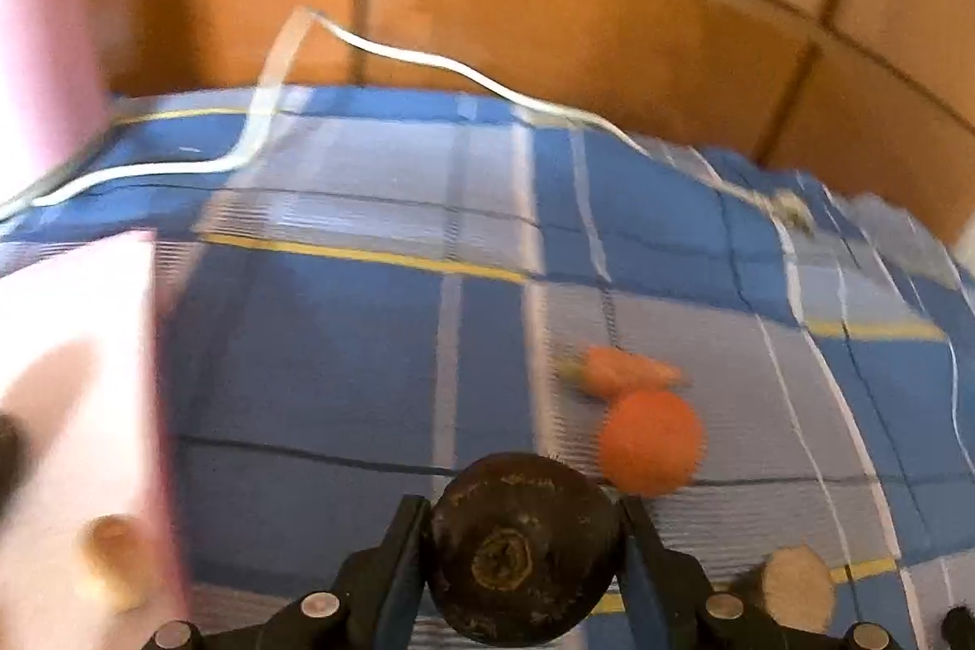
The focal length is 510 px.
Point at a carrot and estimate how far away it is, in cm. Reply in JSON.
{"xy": [608, 374], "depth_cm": 20.2}
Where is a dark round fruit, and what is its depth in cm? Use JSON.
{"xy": [521, 538], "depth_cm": 9.4}
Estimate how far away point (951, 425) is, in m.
0.259
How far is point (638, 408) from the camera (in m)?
0.172
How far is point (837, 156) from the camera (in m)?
0.428
